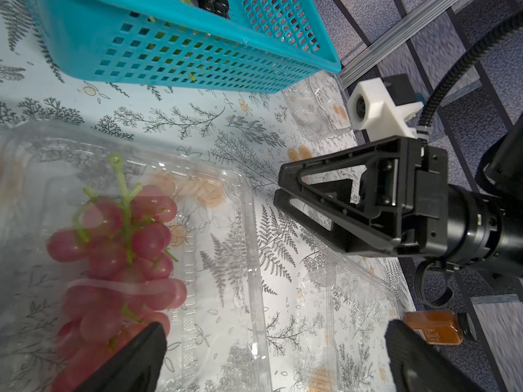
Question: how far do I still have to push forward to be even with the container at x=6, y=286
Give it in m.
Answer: Approximately 0.027 m.

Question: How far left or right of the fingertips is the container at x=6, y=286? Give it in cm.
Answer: 14.1 cm to the left, roughly.

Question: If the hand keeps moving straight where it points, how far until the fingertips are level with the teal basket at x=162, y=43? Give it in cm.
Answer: 13.0 cm forward.

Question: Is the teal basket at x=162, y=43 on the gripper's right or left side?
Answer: The answer is left.

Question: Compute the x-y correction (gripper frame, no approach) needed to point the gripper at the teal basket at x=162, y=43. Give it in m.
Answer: It's 0.078 m to the left and 0.109 m up in the gripper's frame.

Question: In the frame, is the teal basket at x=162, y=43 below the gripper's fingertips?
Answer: No.

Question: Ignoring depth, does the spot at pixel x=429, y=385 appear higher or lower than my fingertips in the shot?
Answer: The spot at pixel x=429, y=385 is lower in the shot.

